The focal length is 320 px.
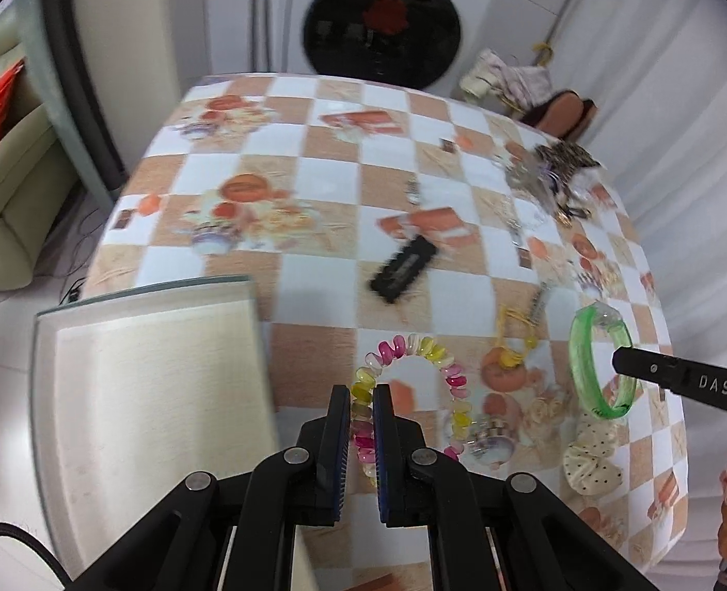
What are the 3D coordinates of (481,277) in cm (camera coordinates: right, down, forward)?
(11.7, -1.8, 30.0)

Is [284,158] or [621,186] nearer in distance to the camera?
[284,158]

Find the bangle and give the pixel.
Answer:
(584, 368)

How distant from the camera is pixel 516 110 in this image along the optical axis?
0.753 m

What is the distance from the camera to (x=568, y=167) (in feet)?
1.308

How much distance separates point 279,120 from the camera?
1.140ft

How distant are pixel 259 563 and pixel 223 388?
0.191 m

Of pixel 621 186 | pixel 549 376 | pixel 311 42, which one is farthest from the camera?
pixel 311 42

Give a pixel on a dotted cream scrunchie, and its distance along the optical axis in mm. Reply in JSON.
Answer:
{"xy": [591, 455], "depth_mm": 203}

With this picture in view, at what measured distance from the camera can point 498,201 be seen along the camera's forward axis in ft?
1.168

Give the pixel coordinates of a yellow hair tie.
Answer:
(514, 331)

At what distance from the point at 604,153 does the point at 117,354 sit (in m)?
1.064

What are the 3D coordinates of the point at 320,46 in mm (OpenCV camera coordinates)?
(-130, -779, 763)

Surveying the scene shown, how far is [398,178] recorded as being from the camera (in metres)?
0.337

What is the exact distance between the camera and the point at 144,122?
66.2cm

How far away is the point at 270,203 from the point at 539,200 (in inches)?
13.50

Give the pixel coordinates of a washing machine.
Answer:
(385, 27)

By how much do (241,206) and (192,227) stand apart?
5.1 cm

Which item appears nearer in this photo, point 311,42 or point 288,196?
point 288,196

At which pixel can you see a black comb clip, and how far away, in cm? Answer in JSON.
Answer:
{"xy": [403, 269], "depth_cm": 28.0}

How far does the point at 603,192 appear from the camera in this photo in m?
0.449

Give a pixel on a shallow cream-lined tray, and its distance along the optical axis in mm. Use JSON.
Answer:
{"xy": [153, 388], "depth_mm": 197}

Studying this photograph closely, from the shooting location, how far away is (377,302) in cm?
26.7
